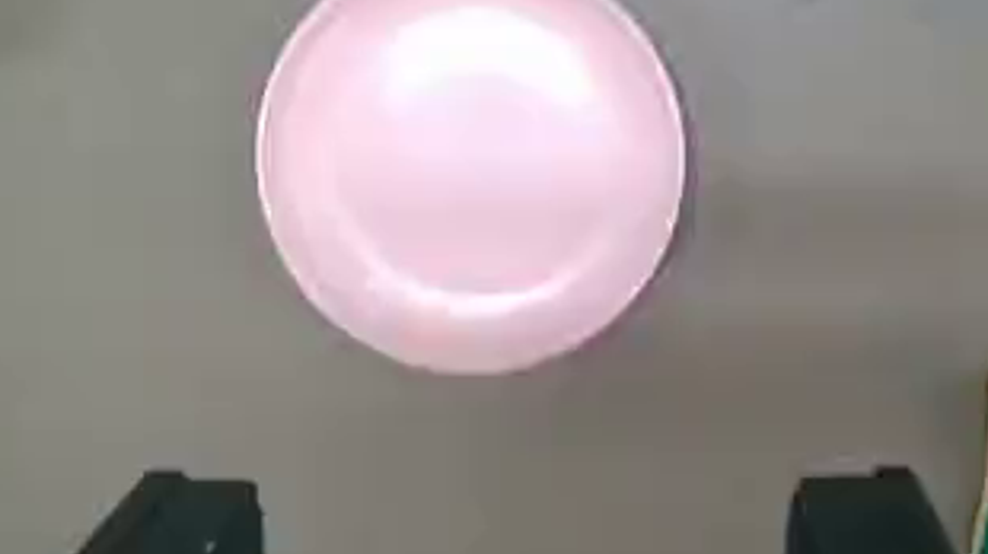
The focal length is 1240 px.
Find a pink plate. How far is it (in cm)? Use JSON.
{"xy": [470, 144], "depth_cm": 58.9}
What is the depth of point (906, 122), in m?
0.58
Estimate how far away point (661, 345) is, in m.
0.60
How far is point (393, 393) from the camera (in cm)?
60.6
